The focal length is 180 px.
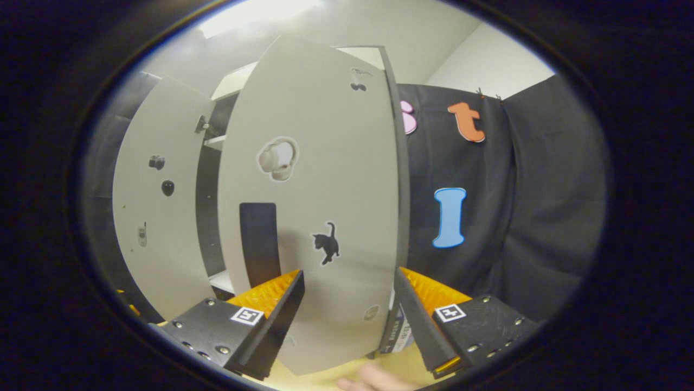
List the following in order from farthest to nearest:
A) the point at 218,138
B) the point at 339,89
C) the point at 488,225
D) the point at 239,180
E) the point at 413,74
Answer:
1. the point at 413,74
2. the point at 488,225
3. the point at 218,138
4. the point at 339,89
5. the point at 239,180

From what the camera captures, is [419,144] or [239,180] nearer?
[239,180]

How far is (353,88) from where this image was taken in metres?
0.262

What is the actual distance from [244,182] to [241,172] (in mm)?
16

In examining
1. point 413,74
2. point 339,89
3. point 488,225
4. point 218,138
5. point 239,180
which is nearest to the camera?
point 239,180

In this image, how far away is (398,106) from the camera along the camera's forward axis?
0.300m

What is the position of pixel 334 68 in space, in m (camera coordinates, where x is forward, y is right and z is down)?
(0.245, -0.025, -0.290)

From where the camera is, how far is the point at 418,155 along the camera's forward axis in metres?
0.767

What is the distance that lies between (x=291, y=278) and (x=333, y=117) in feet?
0.828

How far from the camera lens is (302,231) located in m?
0.224

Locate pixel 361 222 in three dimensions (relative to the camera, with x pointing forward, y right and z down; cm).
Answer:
(26.4, 2.1, 4.1)

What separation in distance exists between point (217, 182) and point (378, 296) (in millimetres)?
593

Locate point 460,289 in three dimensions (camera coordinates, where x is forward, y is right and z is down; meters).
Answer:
(0.737, 0.666, 0.600)

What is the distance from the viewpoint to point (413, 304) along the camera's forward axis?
86mm

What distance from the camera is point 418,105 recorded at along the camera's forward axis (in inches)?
29.75

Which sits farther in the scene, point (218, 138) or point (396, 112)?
point (218, 138)

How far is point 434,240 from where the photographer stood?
0.762 meters

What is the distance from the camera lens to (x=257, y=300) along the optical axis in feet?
0.276

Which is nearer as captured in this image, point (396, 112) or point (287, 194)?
point (287, 194)

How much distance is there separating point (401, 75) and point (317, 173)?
2.524m

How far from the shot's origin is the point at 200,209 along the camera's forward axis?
1.237ft

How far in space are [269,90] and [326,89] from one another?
9.7 centimetres

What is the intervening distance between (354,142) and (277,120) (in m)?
0.124
